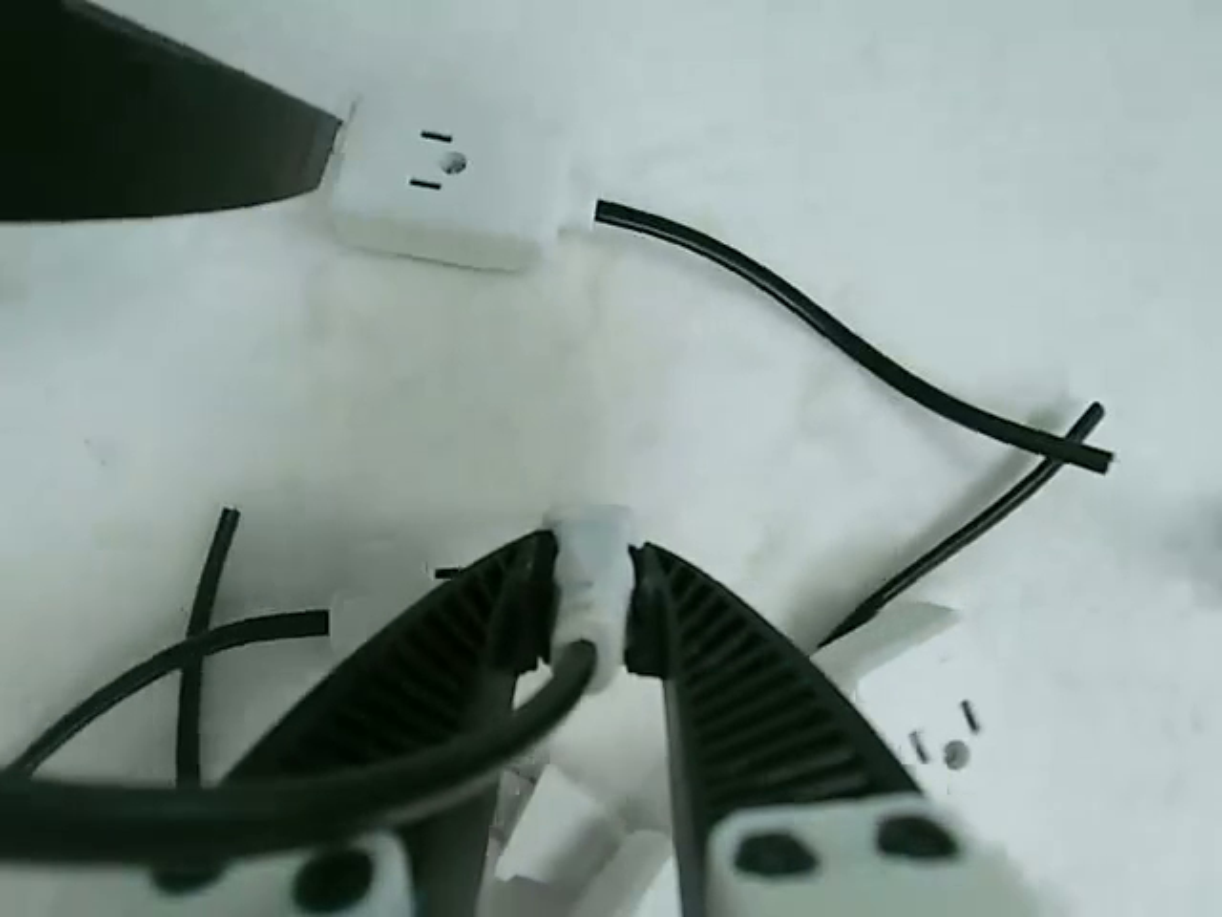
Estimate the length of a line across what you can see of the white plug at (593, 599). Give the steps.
True size: about 1.1 cm
Edges: (555, 600), (630, 599)
Size in pixels = sqrt((630 - 555)^2 + (600 - 599)^2) = 75 px
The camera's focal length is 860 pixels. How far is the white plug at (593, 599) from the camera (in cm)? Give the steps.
Depth = focal length * true size / size in pixels = 860 * 1.1 / 75 = 12.6 cm
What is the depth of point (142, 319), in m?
0.187
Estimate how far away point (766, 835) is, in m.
0.077
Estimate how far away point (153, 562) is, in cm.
17.5
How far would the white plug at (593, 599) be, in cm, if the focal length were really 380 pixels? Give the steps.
Depth = focal length * true size / size in pixels = 380 * 1.1 / 75 = 5.6 cm
